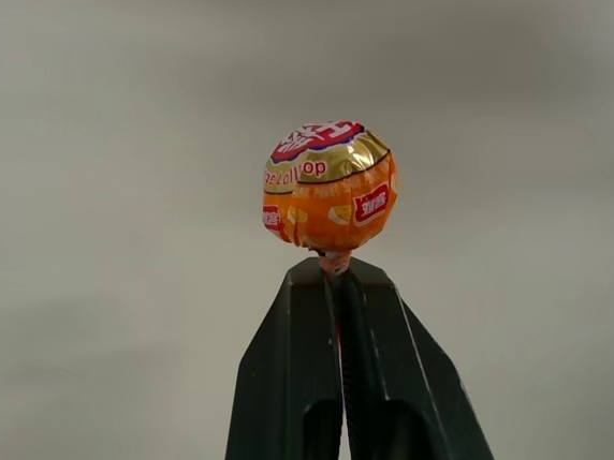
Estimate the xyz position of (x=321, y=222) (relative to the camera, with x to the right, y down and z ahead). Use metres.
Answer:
(0.003, -0.001, 0.078)

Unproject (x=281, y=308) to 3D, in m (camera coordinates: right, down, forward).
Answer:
(-0.005, 0.014, 0.076)

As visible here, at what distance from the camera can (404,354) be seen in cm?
6.6

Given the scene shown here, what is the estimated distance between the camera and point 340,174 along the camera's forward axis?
3.02 inches

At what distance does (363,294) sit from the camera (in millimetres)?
78

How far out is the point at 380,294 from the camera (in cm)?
7.8

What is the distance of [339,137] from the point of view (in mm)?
80

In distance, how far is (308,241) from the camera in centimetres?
8.1

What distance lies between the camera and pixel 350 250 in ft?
0.27

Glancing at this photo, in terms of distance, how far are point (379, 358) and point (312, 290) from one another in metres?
0.02

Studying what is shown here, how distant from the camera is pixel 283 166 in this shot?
0.268ft

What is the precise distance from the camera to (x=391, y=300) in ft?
0.25

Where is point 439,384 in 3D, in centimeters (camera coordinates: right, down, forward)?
(2.0, 2.3, 6.2)

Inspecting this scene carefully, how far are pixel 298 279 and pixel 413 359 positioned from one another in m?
0.03

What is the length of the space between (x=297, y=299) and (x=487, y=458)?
0.04m
